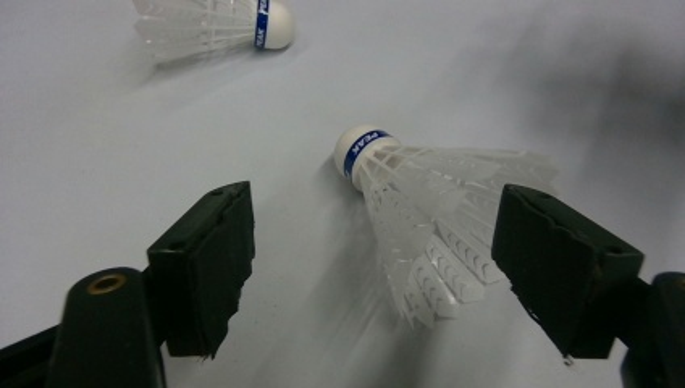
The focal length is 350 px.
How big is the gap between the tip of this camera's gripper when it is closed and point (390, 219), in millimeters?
5

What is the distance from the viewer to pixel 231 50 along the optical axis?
8.24 inches

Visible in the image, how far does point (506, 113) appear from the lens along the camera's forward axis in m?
0.185

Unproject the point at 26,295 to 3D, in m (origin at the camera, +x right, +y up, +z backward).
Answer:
(-0.113, -0.036, -0.125)

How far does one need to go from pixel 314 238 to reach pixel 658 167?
0.553 feet

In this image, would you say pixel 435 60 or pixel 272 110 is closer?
pixel 272 110

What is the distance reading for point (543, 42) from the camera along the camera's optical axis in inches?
8.80

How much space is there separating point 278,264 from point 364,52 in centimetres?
14.2

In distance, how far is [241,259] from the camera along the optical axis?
89 millimetres

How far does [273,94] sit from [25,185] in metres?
0.119

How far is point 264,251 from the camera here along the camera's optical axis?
0.450ft

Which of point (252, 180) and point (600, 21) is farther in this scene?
point (600, 21)

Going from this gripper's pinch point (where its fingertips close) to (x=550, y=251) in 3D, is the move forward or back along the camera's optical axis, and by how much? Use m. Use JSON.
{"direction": "back", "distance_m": 0.038}

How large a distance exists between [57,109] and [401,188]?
184 mm

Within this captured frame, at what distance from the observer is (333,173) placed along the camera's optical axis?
0.160 meters

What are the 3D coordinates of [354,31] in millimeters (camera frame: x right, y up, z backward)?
(9, 105, -225)

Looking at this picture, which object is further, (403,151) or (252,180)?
(252,180)

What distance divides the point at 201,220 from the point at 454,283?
0.097 metres

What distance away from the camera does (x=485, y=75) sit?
0.666ft

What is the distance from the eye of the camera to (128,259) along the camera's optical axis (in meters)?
0.134

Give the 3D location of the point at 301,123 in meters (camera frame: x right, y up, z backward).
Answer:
(-0.020, 0.036, -0.177)

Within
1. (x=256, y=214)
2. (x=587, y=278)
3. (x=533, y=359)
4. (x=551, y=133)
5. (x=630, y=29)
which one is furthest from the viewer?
(x=630, y=29)

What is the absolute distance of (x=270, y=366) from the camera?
0.115 meters

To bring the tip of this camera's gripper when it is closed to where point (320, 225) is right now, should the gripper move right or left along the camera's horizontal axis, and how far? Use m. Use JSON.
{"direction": "left", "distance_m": 0.019}

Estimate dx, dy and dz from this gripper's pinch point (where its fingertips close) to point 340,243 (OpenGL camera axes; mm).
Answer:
(-11, -13, -28)

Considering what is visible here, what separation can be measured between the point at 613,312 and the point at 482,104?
0.144m

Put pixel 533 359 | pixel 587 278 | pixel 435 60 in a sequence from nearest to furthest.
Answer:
pixel 587 278
pixel 533 359
pixel 435 60
